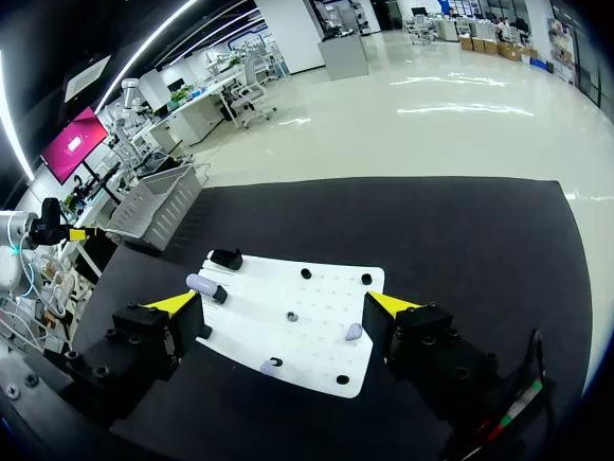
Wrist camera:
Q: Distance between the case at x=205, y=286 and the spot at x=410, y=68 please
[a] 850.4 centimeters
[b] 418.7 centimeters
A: b
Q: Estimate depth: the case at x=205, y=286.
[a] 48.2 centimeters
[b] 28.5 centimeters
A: b
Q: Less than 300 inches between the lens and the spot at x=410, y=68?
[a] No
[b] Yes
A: b
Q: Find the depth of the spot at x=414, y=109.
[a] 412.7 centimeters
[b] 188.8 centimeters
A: b
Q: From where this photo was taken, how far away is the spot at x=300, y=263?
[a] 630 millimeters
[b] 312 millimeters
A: b
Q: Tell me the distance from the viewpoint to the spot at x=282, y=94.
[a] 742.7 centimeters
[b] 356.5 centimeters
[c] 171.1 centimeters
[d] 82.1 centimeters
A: b
